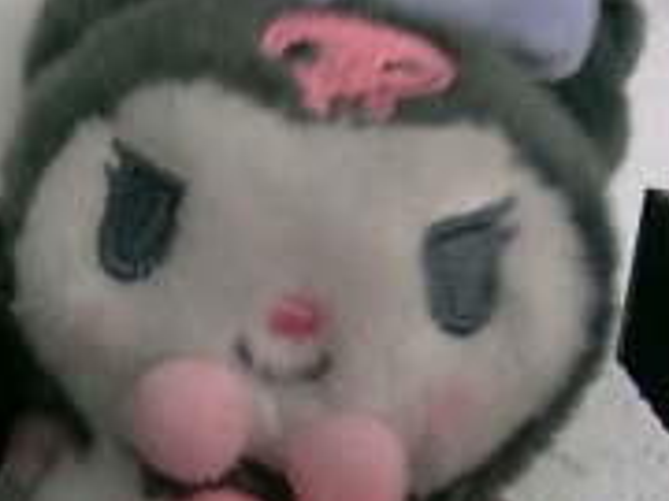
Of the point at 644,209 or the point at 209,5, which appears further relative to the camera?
the point at 644,209

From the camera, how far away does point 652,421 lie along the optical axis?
12.9cm

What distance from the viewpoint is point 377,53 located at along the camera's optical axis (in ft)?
0.261

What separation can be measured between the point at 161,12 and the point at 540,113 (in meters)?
0.039

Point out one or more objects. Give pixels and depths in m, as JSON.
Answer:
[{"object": "plush toy", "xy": [299, 324], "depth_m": 0.071}]

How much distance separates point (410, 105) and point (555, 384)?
0.099 feet

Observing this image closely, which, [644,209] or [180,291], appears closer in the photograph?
[180,291]

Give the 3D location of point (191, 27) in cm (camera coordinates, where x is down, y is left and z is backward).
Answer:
(-2.2, 1.4, -7.9)

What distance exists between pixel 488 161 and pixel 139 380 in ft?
0.124

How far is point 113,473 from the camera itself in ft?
0.228

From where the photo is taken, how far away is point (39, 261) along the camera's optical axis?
0.076 meters

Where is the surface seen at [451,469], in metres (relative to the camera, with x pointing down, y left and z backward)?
(0.020, -0.011, -0.075)

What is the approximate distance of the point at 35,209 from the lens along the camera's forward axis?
0.077 metres

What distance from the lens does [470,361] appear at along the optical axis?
0.245 ft

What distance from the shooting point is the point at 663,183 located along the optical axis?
0.147 m

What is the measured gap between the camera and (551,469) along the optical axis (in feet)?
0.401
